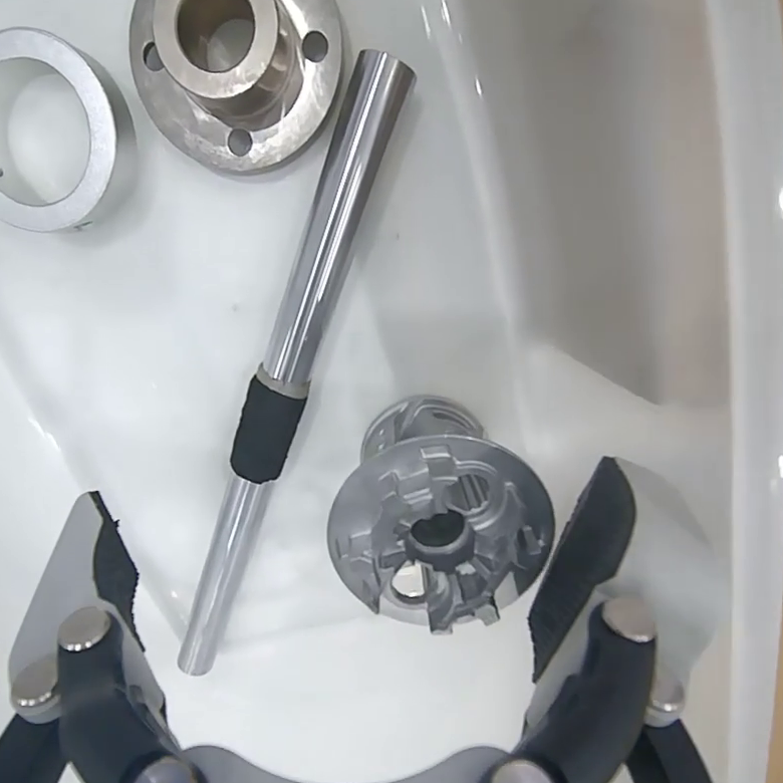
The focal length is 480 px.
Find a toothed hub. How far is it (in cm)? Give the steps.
Location: (441, 537)
Opposite edges: (364, 604), (502, 446)
Apparent span = √((502 - 364)² + (604 - 446)²) = 210 px
True span ≈ 5.0 cm
Depth = focal length · true span / apparent span = 480 · 5.0 / 210 = 11.4 cm
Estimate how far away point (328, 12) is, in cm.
12.3
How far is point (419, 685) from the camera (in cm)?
22.8
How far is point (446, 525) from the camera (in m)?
0.111
